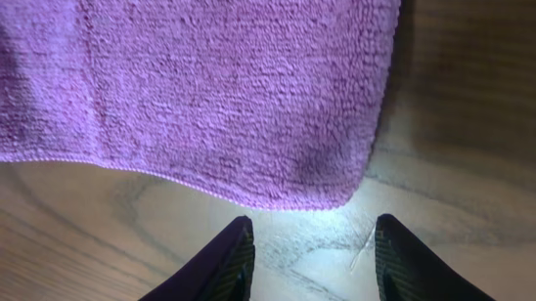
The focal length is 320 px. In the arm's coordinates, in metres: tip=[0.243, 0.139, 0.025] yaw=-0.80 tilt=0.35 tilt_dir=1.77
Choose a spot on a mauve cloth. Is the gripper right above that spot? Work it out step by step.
Mauve cloth: pixel (197, 58)
Spot straight below the gripper: (328, 205)
Offset right in the image ≈ -0.050 m
Offset up in the image ≈ 0.052 m
Image right, in the arm's axes = (cos(yaw), sin(yaw)) = (cos(-0.80), sin(-0.80)) = (0.697, -0.717)
Image up, in the arm's axes = (-sin(yaw), cos(yaw)) = (0.717, 0.697)
Move = offset right × image right + offset up × image up = -0.050 × (0.697, -0.717) + 0.052 × (0.717, 0.697) = (0.002, 0.072) m
Goal = tip + move = (0.243, 0.139) + (0.002, 0.072) = (0.245, 0.211) m
Distance to move = √(0.002² + 0.072²) = 0.072 m
Lined up (within 0.02 m)? 0.072 ≥ 0.02, so no
